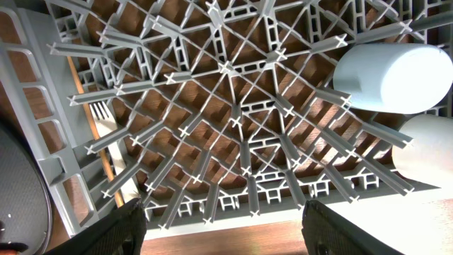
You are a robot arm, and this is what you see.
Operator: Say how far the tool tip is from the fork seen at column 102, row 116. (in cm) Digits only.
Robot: 27.3
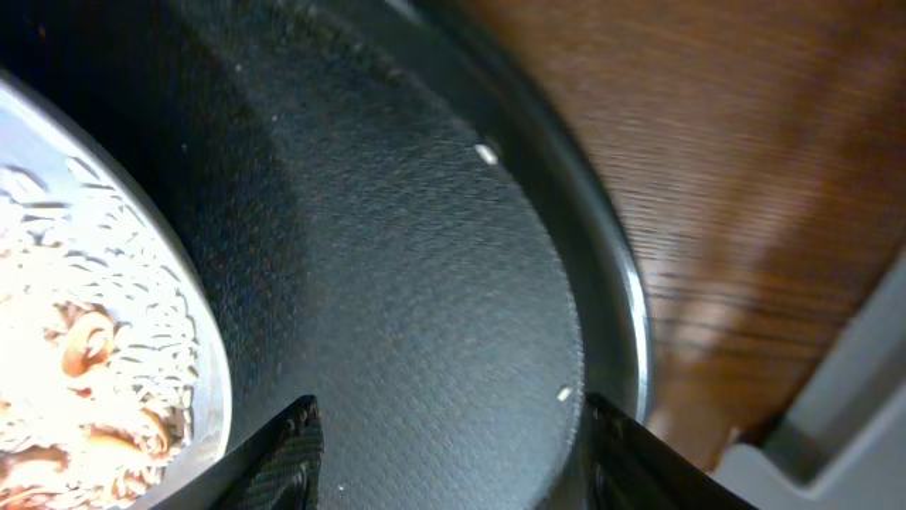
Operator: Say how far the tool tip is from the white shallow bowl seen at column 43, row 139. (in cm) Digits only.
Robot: 10.3
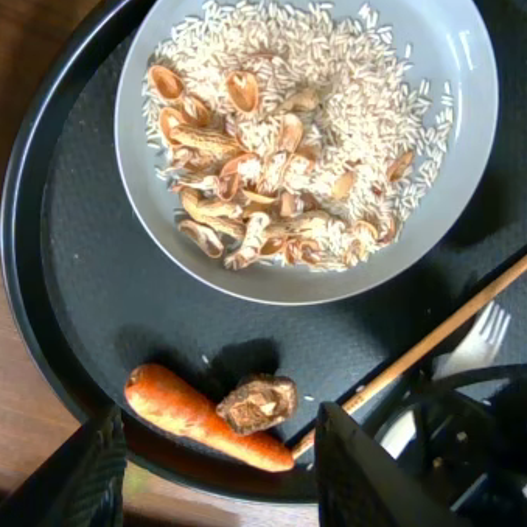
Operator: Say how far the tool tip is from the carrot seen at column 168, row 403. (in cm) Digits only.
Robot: 22.2
